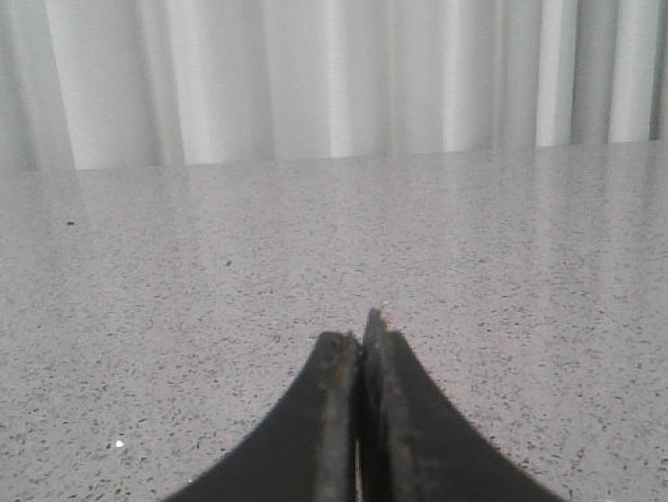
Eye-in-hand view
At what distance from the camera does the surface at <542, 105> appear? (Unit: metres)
0.727 m

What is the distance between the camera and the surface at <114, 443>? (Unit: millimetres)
277 mm

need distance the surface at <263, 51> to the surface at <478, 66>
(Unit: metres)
0.244 m

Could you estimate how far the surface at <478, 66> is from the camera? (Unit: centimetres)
71.6 cm

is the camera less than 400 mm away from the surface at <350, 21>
no

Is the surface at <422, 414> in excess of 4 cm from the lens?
yes

